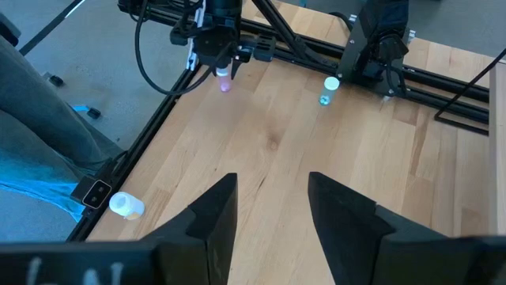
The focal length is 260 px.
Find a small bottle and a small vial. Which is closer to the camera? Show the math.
Small bottle: pixel (125, 205), depth: about 39.7 cm
Small vial: pixel (330, 84), depth: about 48.4 cm
Comparison: 39.7 < 48.4
Closer to the camera: small bottle
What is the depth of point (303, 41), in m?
0.595
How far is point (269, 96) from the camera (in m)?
0.549
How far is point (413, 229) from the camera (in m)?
0.060
